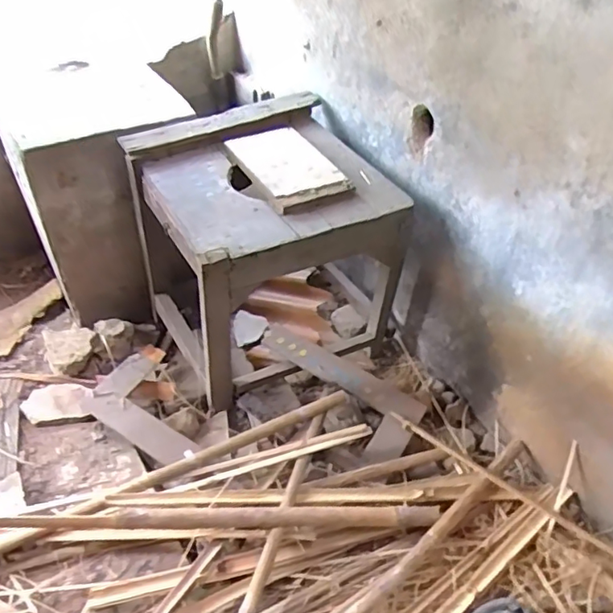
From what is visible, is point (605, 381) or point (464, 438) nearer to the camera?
point (605, 381)

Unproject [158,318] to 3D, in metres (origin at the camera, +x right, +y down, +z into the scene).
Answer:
(-0.352, 0.030, 1.376)

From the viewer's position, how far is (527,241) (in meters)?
0.957

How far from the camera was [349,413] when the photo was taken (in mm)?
1235

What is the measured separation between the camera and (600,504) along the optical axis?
100.8 centimetres

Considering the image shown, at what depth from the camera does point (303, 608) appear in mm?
931

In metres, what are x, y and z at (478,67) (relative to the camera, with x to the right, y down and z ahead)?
(0.279, -0.387, 0.941)

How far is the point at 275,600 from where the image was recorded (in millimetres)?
960

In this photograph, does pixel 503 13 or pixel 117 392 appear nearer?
pixel 503 13

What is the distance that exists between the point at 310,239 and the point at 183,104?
1.966ft

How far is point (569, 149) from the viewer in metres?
0.829

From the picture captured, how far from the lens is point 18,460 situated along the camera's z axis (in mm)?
1107

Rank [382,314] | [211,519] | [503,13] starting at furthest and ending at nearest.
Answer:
1. [382,314]
2. [211,519]
3. [503,13]

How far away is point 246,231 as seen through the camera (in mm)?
975

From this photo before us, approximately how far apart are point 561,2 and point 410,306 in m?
0.678

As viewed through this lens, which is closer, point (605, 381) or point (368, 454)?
point (605, 381)

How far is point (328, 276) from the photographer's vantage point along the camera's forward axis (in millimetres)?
1536

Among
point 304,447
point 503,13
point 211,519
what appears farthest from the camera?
point 304,447

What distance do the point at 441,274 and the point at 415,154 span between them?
241 millimetres

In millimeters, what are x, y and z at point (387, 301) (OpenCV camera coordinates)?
(172, -11, 1234)

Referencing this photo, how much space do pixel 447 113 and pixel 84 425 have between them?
0.920m

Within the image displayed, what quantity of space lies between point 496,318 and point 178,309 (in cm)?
74.7

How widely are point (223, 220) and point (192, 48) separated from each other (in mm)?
783
